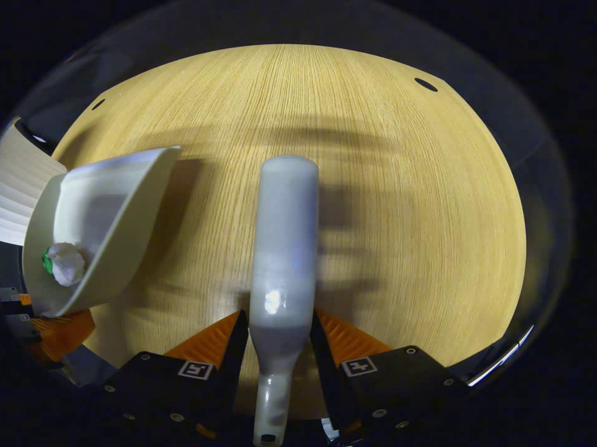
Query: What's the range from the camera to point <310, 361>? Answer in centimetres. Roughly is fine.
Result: Roughly 12 centimetres.
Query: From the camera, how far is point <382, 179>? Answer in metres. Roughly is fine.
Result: Estimated at 0.16 metres.
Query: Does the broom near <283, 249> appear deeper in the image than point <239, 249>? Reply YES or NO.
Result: NO
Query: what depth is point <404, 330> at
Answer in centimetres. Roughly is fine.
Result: The depth is 13 centimetres.
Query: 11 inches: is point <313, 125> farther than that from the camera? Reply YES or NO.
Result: NO
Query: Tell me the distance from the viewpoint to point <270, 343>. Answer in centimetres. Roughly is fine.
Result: Maybe 10 centimetres.
